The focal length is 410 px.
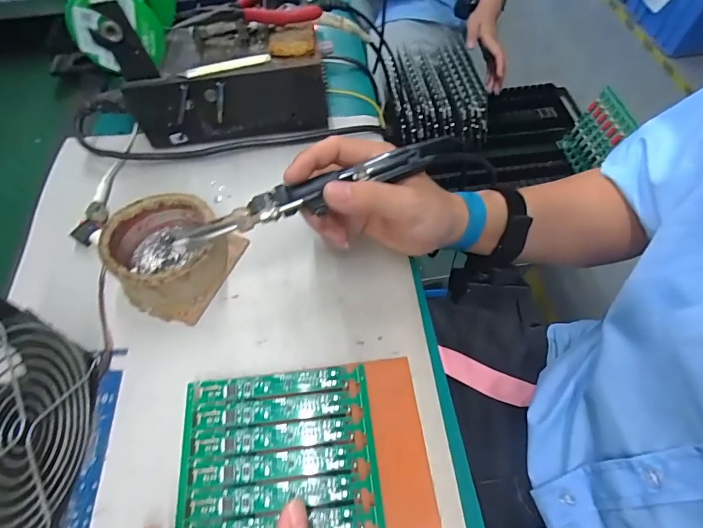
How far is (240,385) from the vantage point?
28.2cm

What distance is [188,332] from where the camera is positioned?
12.43 inches

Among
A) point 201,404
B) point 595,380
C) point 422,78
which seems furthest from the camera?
point 422,78

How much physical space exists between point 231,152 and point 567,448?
0.419 metres

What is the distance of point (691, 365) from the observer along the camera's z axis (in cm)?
28.5

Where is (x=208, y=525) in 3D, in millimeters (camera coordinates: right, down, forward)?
(-84, 152, 240)

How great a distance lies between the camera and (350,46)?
47.4 cm

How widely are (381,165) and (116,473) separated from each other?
268 mm

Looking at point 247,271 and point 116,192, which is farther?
point 116,192

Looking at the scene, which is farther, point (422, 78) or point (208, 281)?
point (422, 78)

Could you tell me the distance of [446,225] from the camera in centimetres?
30.3

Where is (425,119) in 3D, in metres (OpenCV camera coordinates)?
(0.126, -0.248, 0.704)

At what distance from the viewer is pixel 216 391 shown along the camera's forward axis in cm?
27.9

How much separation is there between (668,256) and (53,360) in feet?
1.356

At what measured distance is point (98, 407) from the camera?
0.284 meters

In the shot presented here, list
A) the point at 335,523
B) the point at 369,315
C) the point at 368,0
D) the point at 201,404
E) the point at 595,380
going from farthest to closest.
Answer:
the point at 368,0, the point at 595,380, the point at 369,315, the point at 201,404, the point at 335,523

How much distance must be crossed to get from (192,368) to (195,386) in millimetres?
25

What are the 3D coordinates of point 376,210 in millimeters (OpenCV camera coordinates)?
(17, -35, 271)

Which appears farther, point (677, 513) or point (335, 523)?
point (677, 513)

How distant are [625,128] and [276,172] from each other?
554mm

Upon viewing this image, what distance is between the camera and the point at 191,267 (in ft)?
0.972

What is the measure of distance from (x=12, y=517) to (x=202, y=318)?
0.501ft

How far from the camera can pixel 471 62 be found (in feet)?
2.482
